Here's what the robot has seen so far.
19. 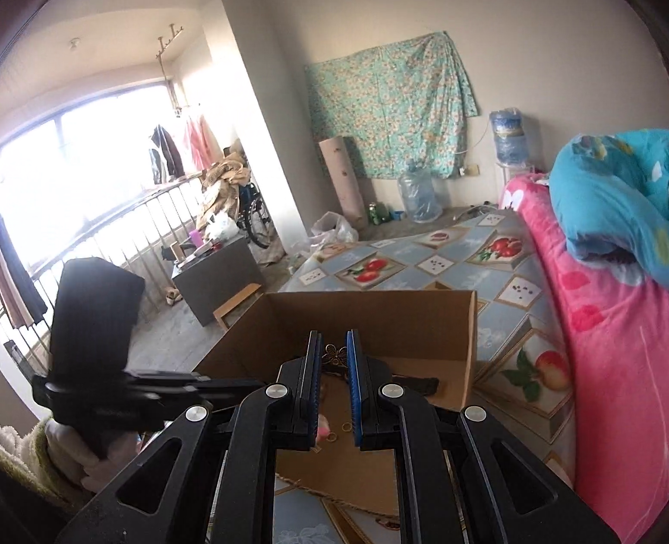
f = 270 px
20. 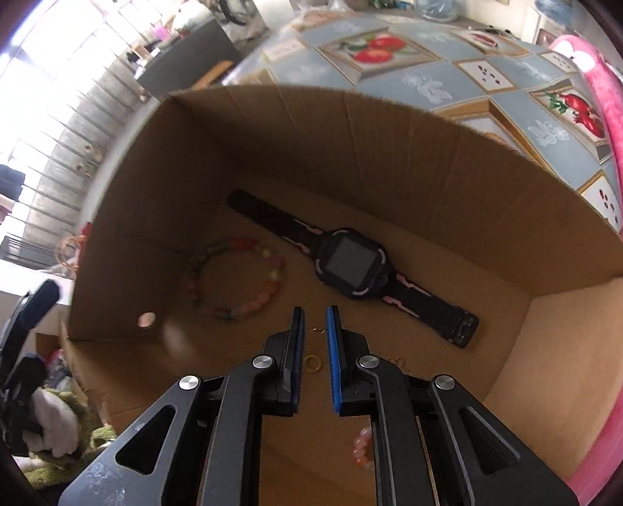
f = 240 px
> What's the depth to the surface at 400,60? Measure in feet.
approx. 0.8 ft
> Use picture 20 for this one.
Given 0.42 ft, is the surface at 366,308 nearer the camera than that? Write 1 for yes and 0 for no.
0
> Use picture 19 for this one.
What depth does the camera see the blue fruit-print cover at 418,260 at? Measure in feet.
approx. 1.8 ft
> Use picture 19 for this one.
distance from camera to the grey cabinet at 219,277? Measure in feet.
approx. 5.0 ft
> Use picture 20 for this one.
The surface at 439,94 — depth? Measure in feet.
approx. 0.7 ft
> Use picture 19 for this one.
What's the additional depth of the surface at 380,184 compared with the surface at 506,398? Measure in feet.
approx. 6.2 ft
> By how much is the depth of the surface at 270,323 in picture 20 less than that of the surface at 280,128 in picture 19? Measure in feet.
4.9 ft
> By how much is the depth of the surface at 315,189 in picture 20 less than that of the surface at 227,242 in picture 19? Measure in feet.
4.5 ft
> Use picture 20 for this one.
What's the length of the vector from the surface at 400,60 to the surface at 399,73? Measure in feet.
approx. 0.1 ft
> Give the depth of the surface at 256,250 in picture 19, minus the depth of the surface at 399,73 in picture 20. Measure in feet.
6.5 ft
